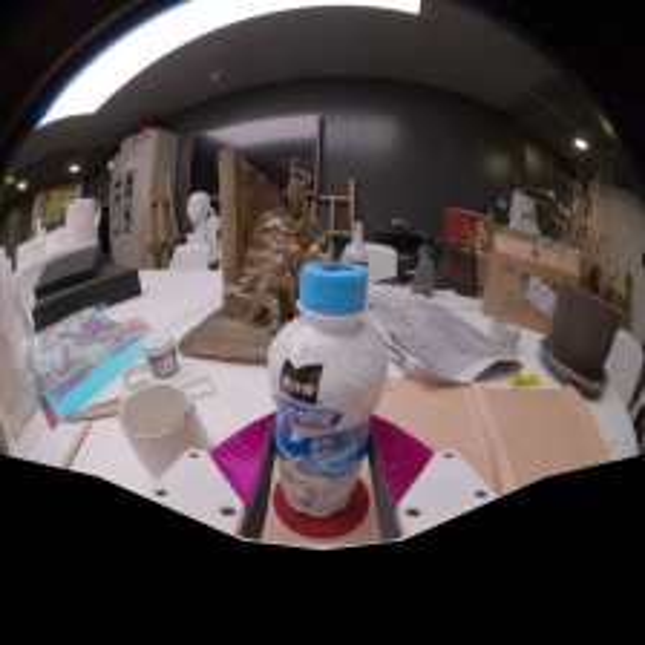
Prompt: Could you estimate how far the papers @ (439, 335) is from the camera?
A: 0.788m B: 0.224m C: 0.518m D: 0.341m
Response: C

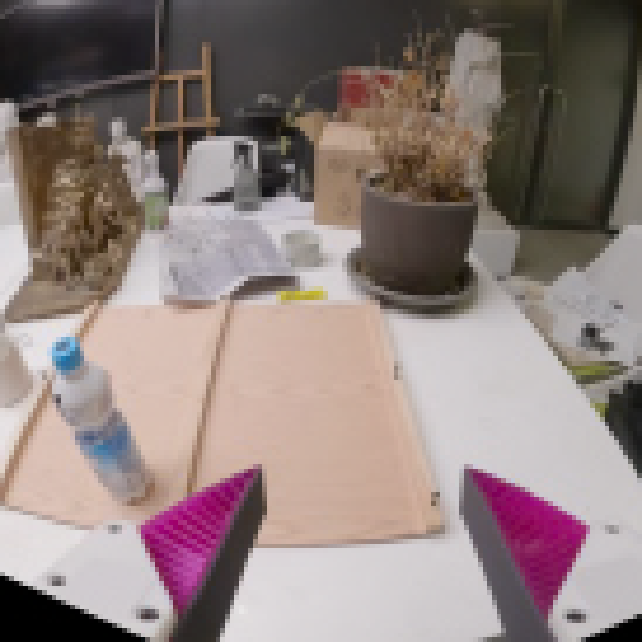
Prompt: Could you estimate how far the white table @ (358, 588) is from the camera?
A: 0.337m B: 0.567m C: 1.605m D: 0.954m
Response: A

